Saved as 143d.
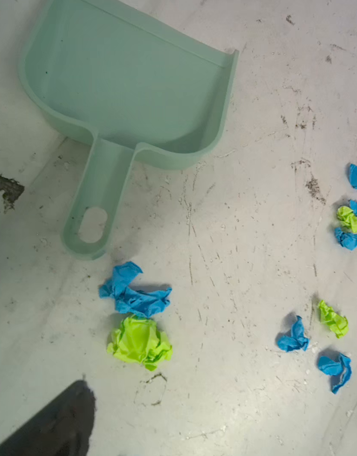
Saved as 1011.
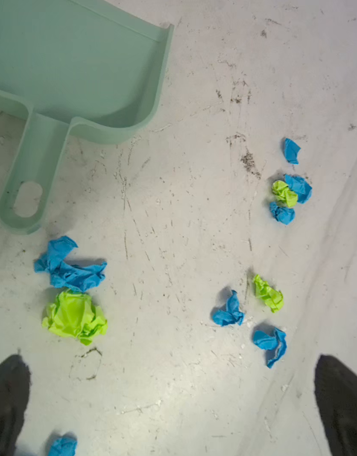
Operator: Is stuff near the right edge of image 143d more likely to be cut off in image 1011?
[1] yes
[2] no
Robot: [2] no
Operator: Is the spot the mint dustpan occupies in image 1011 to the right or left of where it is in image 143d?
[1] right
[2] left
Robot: [2] left
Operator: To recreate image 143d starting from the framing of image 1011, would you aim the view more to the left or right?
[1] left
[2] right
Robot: [1] left
